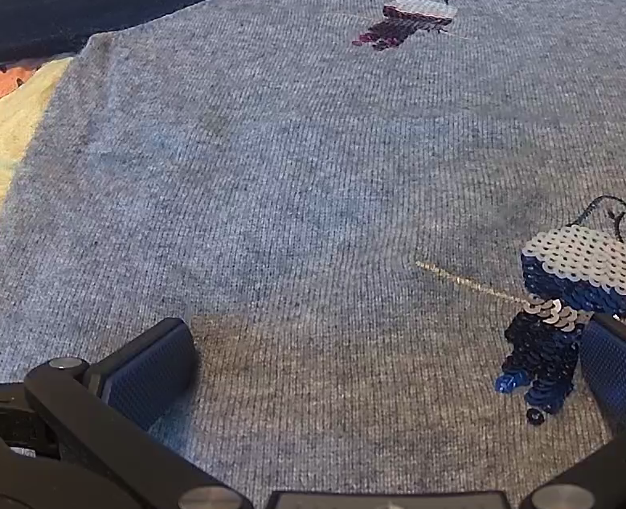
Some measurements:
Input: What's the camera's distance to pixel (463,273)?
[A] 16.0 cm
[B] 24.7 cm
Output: A
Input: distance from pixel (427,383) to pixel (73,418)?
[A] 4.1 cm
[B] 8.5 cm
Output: B
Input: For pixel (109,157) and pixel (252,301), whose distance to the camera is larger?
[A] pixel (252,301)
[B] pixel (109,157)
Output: B
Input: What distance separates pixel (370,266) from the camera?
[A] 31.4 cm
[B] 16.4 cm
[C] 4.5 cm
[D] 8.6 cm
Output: B
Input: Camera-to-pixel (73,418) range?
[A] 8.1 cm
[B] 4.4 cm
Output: A
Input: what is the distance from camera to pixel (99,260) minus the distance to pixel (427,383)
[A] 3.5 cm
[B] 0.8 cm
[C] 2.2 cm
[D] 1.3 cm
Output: A
